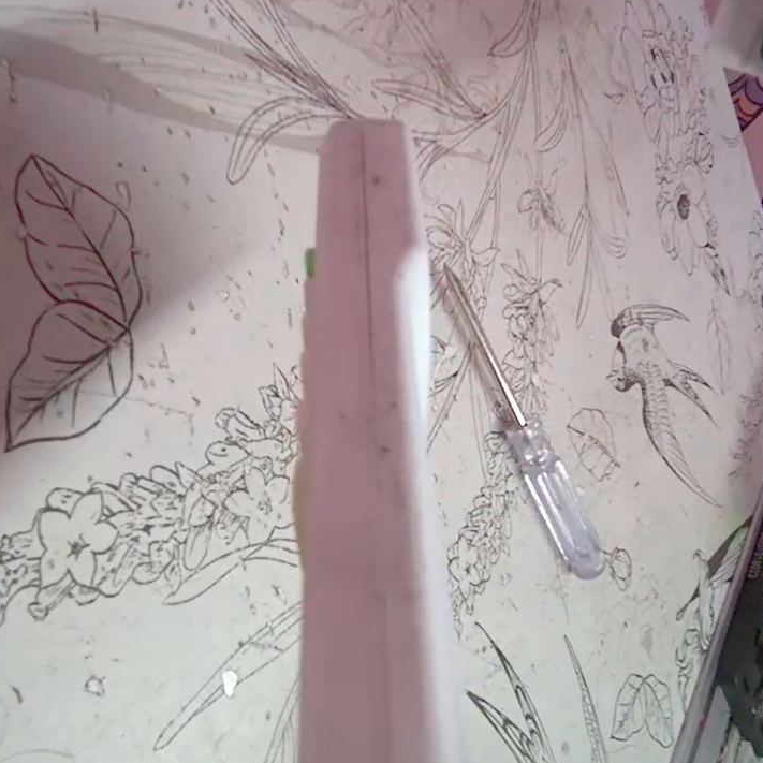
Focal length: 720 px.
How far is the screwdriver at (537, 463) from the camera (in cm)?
29.5
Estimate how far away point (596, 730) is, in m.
0.33
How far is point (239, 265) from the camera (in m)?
0.21
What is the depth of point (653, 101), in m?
0.46
